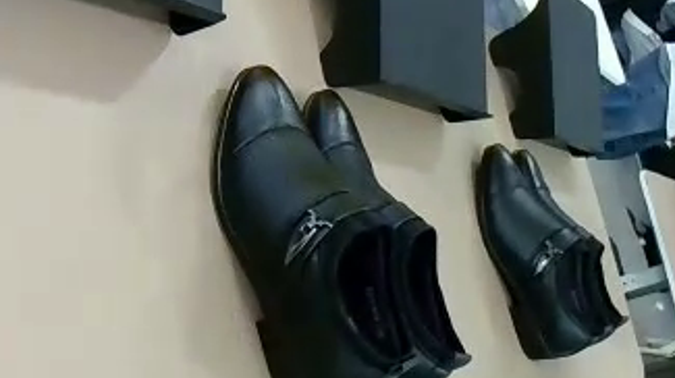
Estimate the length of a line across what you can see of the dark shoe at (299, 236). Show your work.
Actual size ≈ 11.0 cm
Edges: (238, 257), (379, 209)
Apparent size = √((379 − 238)² + (257 − 209)²) = 149 px
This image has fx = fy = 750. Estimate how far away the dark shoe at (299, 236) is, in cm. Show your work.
Distance from the camera = focal length × actual size / apparent size = 750 × 11.0 / 149 = 55.4 cm
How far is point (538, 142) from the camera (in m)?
1.123
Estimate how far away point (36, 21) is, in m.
0.439
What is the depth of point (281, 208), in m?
0.520
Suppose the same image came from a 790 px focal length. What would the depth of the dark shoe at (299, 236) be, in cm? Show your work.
Distance from the camera = focal length × actual size / apparent size = 790 × 11.0 / 149 = 58.3 cm
